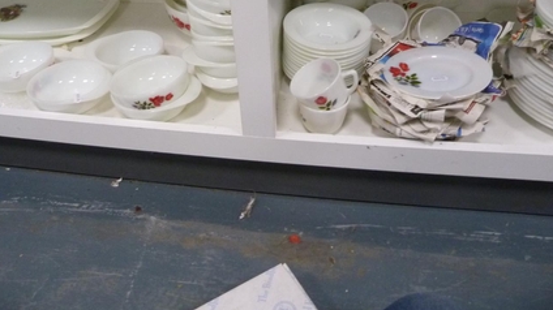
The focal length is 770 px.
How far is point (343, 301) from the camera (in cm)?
120.6
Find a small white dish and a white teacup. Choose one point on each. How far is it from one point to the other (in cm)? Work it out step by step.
Small white dish: pixel (438, 73), depth ≈ 126.1 cm
White teacup: pixel (324, 85), depth ≈ 127.9 cm
Offset across the image ≈ 18.7 cm
Depth offset = 127.9 - 126.1 = 1.8 cm
Distance = √(offset across the image² + depth offset²) = √(18.7² + 1.8²) = 18.8 cm
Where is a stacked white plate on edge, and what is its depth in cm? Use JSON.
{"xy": [325, 37], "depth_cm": 136.0}
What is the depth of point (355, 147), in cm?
122.7
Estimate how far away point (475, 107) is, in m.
1.196
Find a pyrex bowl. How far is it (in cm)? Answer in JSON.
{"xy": [69, 86], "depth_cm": 141.1}
